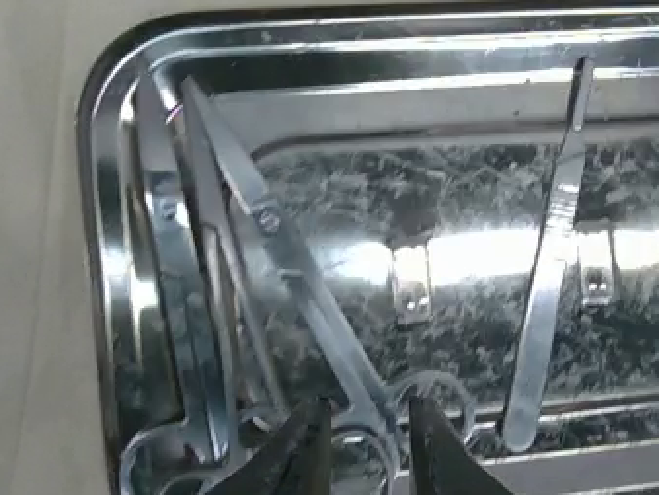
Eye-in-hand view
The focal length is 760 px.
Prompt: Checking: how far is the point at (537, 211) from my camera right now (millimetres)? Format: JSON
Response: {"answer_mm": 234}

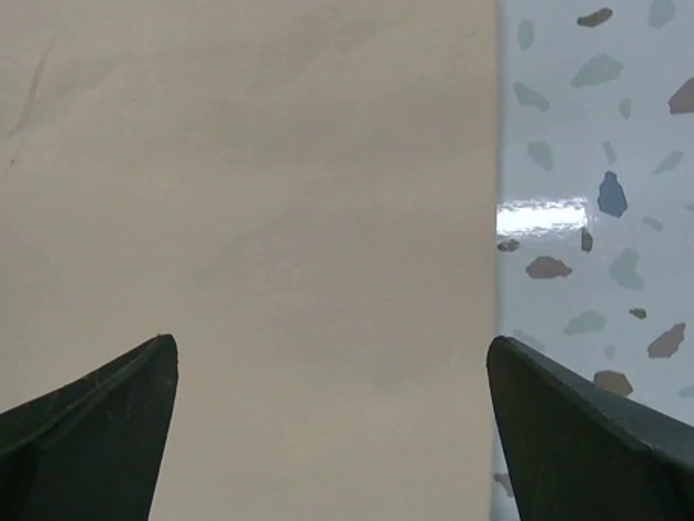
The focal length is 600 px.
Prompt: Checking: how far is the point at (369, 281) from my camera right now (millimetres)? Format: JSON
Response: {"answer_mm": 298}

